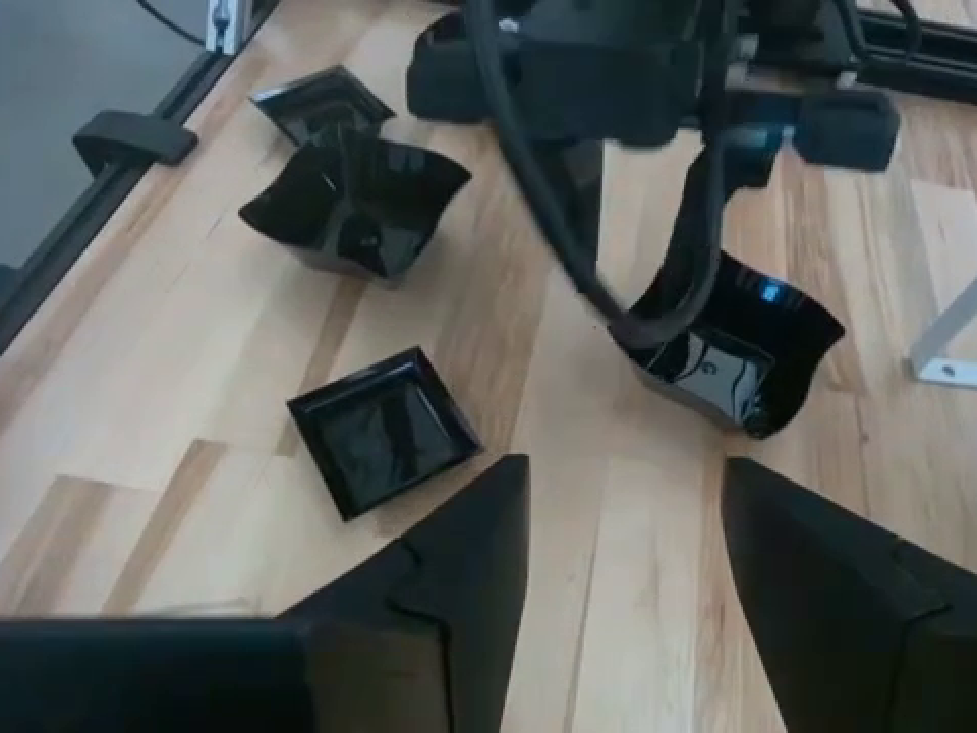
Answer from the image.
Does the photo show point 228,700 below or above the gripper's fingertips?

below

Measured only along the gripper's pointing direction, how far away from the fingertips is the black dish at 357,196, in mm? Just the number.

254

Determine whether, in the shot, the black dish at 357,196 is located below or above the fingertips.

above

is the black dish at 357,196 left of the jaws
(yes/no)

yes

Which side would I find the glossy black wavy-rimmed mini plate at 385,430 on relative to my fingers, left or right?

left

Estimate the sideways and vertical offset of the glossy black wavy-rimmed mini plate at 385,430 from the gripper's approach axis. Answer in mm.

left 89, down 70

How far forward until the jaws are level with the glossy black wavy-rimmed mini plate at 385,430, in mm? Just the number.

164

